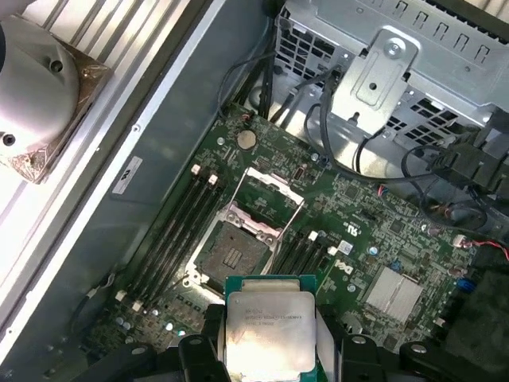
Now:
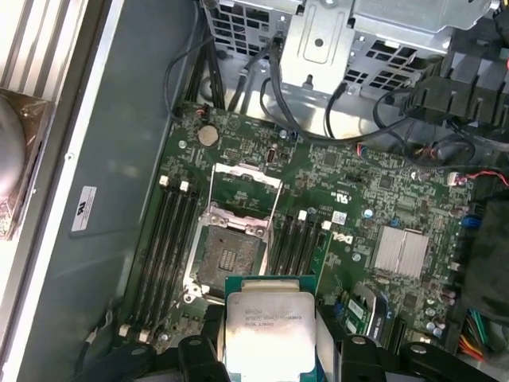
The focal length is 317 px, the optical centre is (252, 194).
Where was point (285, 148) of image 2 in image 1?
[312, 170]
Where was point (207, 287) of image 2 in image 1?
[207, 277]
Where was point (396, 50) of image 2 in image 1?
[439, 111]
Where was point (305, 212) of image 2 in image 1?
[315, 234]
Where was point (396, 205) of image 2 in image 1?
[400, 250]
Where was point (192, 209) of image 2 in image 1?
[213, 203]
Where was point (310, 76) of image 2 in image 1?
[357, 113]
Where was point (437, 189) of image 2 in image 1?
[442, 246]
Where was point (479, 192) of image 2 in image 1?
[481, 259]
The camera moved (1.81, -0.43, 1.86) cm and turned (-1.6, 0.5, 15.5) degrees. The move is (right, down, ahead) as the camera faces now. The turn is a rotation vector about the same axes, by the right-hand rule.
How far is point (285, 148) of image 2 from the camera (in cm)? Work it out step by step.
Same point in image 1: (312, 170)
Lens distortion: small
Without the rotation = (312, 170) rotated by (1.6, -0.5, -15.5) degrees = (300, 146)
Disparity in x = 300 - 285 = 15 px
Pixels from centre = 300 - 252 = 48 px
Depth = (focal length * move right - pixels from centre * move ahead) / disparity = (317 * 1.81 - 48 * 1.86) / 15 = (573.77 - 89.28) / 15 = 484.49 / 15 = 32.3 cm
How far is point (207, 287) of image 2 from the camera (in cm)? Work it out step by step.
Same point in image 1: (207, 277)
Lens distortion: small
Without the rotation = (207, 277) rotated by (1.6, -0.5, -15.5) degrees = (227, 277)
Disparity in x = 227 - 207 = 20 px
Pixels from centre = 227 - 252 = -25 px
Depth = (focal length * move right - pixels from centre * move ahead) / disparity = (317 * 1.81 - (-25) * 1.86) / 20 = (573.77 - (-46.5)) / 20 = 620.27 / 20 = 31.0 cm
